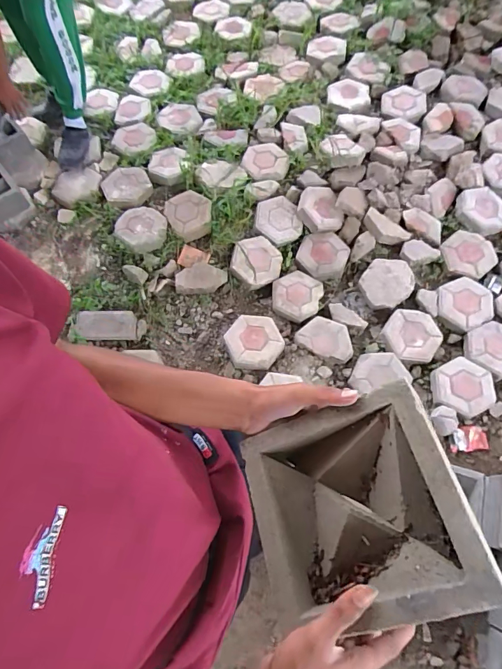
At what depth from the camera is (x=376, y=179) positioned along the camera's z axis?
1.733 metres

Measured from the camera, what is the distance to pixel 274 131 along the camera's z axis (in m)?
1.833

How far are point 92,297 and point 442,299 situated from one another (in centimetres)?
133.5

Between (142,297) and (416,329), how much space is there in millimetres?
1046

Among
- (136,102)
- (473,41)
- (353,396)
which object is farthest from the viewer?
(473,41)

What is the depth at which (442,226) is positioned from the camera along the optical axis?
5.577ft

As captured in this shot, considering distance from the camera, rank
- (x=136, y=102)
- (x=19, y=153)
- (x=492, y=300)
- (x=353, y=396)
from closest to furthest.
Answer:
(x=353, y=396), (x=492, y=300), (x=19, y=153), (x=136, y=102)

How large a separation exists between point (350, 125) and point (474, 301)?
969 mm

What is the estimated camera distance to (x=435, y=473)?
0.372 metres

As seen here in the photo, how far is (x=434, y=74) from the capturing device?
6.506 ft

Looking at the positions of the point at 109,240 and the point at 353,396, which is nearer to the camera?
the point at 353,396

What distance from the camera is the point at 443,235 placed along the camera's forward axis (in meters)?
1.700

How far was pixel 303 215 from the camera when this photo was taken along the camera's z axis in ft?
5.488

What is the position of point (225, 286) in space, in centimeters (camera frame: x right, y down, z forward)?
(-10.1, -18.8, 159.3)

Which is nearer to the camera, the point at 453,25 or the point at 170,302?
the point at 170,302

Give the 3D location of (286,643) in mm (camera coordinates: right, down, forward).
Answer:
(31, 270, 356)

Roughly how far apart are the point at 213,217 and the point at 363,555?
1.453m

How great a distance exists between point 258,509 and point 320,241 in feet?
4.515

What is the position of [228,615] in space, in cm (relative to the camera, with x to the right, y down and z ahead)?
(-2.9, 35.5, 51.4)

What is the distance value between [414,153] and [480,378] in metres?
1.024

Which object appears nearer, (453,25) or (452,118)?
(452,118)

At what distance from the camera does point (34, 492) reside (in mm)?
217

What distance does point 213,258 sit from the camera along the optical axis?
1.632 m
